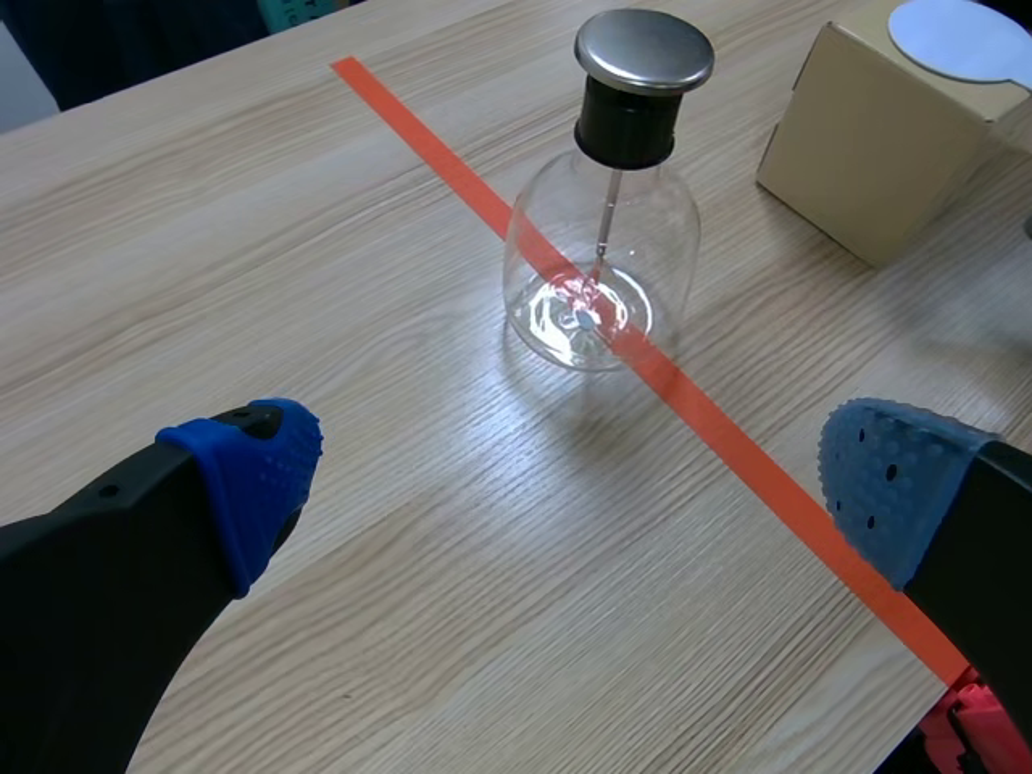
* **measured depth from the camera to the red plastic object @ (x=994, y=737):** 24.2 centimeters.
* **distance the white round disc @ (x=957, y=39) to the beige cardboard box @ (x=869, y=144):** 5.7 centimeters.
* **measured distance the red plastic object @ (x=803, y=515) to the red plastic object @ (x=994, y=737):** 10.6 centimeters.
